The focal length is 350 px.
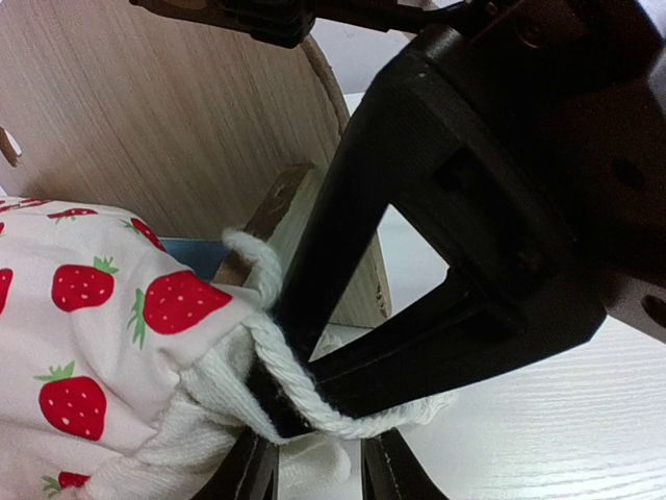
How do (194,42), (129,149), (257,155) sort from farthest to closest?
1. (129,149)
2. (257,155)
3. (194,42)

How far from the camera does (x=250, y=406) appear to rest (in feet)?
0.229

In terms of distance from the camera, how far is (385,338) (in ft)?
0.283

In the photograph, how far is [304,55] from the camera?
0.106 meters

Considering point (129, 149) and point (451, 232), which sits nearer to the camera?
point (451, 232)

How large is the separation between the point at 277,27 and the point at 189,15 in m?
0.029

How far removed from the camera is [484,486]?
0.437 ft

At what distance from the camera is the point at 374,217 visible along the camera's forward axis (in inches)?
2.35

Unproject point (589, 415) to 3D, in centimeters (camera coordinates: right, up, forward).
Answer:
(14.3, -9.2, 13.8)

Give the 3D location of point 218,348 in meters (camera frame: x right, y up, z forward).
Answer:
(-0.021, -0.021, 0.067)

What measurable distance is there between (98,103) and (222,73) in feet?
0.277

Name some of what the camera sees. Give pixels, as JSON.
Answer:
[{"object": "white cord", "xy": [286, 370]}]

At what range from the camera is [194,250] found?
15.2 centimetres

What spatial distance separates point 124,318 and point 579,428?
20.7cm

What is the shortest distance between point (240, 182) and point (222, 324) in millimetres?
104

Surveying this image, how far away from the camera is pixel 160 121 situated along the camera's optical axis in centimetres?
14.7

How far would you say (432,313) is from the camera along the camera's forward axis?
87mm

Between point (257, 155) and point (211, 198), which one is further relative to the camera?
point (211, 198)
